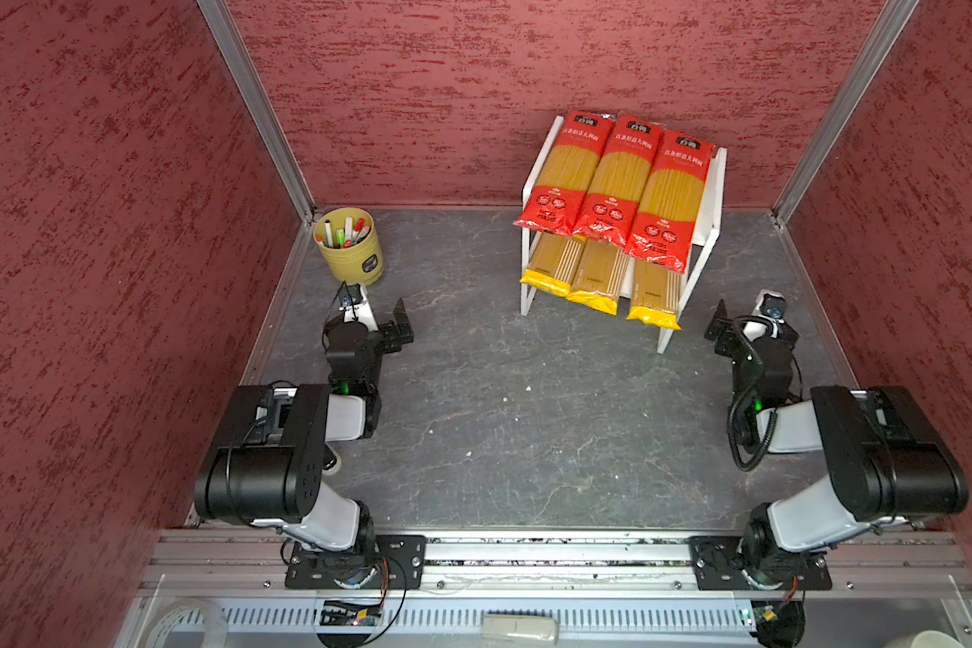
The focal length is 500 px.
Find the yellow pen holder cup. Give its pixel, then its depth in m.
(347, 240), 1.028 m
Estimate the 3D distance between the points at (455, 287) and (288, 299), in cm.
36.1
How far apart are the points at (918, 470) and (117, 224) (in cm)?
98.2
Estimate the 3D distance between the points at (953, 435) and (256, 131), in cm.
137.7
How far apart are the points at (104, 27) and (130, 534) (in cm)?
70.6
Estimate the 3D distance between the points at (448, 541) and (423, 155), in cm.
77.8
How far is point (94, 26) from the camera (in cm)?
65.4
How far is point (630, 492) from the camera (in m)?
0.825
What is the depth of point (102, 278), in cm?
66.2
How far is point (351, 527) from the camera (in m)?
0.643
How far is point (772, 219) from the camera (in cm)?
125.2
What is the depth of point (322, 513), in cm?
56.8
